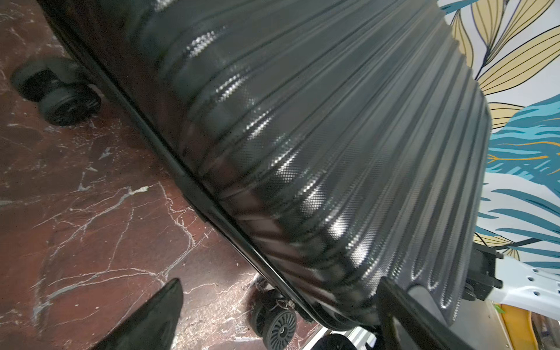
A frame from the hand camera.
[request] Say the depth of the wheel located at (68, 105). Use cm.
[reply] That's 20.4 cm.
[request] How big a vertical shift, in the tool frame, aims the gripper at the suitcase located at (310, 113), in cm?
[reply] Shift 6.7 cm up to line up.
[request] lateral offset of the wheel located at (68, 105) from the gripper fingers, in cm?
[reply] For the wheel located at (68, 105): 22.0 cm to the left.
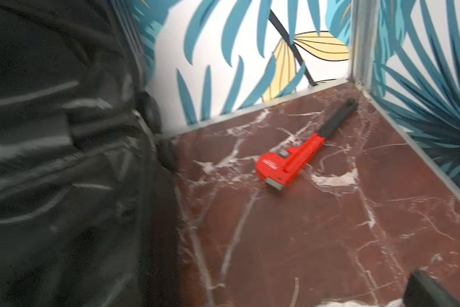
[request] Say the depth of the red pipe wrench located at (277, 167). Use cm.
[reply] That's 38.7 cm.
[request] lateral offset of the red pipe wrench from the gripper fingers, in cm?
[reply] For the red pipe wrench: 0.8 cm to the right.
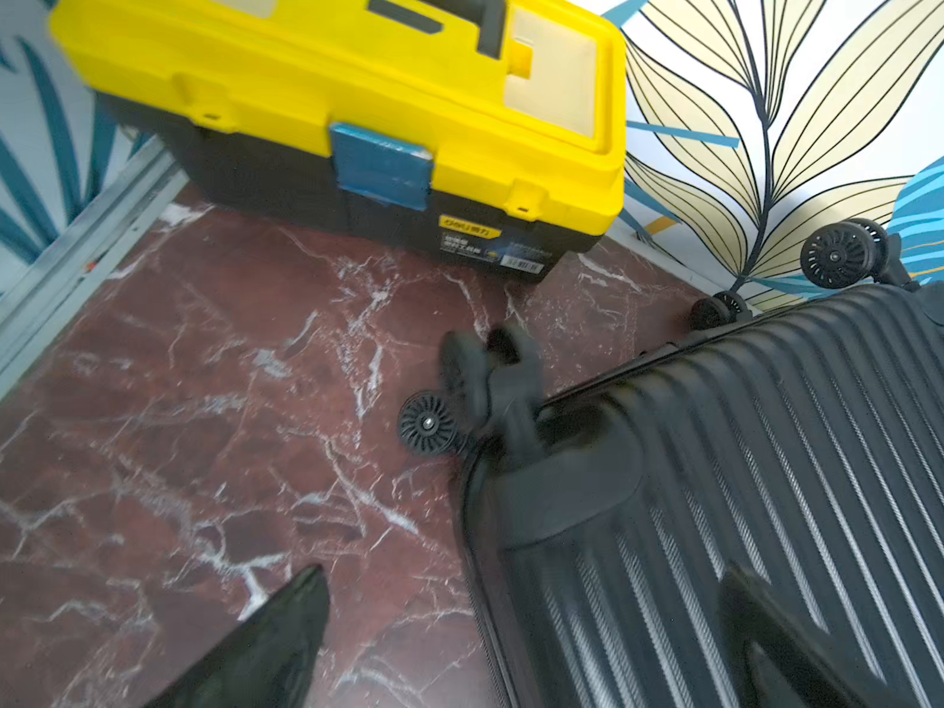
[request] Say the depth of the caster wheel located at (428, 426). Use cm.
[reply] That's 36.9 cm.
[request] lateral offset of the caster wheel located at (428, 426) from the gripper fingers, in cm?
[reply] For the caster wheel located at (428, 426): 8.9 cm to the left.
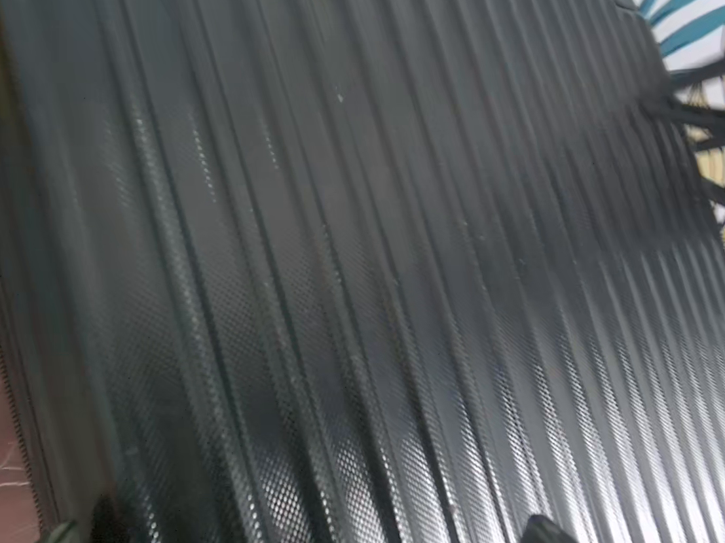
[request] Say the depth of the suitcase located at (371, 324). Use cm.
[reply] That's 12.9 cm.
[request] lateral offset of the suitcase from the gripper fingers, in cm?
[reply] For the suitcase: 2.0 cm to the right.
